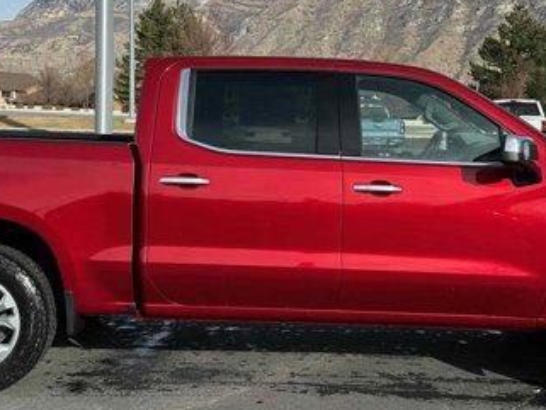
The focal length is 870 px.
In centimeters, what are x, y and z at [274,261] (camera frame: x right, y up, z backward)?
(1, -30, -464)

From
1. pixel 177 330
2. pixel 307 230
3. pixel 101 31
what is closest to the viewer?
pixel 307 230

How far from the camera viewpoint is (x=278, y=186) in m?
4.58

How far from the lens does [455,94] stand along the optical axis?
475cm

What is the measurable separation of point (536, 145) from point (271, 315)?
1.71 m

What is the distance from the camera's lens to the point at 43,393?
484cm

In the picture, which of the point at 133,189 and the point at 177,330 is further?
the point at 177,330

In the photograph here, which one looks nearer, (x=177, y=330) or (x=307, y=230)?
(x=307, y=230)

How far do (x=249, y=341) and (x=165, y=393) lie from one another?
3.75ft

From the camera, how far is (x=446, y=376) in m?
5.23

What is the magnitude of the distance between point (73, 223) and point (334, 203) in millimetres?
1401

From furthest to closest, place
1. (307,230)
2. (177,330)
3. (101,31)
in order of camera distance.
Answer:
(101,31)
(177,330)
(307,230)

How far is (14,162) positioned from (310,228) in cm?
163

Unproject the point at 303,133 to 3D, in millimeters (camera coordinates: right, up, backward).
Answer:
(167, 391, -4712)

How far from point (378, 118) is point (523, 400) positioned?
177cm

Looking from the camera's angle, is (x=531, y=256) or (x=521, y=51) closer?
(x=531, y=256)

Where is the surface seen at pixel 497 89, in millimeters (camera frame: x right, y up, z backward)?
(16952, 8738, -64992)

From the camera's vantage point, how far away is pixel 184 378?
5103mm

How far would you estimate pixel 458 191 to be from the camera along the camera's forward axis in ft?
15.1

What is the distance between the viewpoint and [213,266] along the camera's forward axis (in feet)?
15.3

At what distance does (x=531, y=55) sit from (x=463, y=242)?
6269cm

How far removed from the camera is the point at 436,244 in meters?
4.62

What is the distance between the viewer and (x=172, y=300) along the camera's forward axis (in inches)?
188
